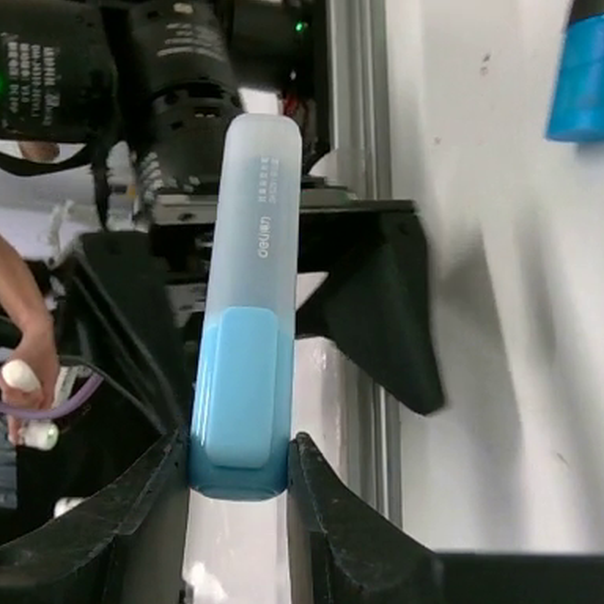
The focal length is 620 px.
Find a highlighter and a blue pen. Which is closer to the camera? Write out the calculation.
Highlighter: pixel (600, 92), depth: about 18.0 cm
Blue pen: pixel (239, 449), depth: about 13.6 cm
Compare the depths: 13.6 < 18.0
Closer: blue pen
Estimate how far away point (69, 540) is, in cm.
8.3
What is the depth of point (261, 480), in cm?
13.6
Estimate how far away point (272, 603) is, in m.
0.49
